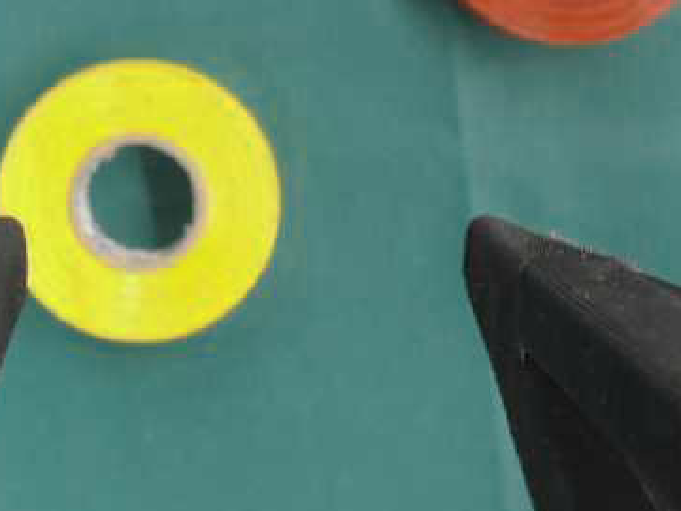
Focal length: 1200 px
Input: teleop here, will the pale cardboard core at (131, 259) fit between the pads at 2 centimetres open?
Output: no
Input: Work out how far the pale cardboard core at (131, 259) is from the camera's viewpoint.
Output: Looks like 32.1 centimetres.
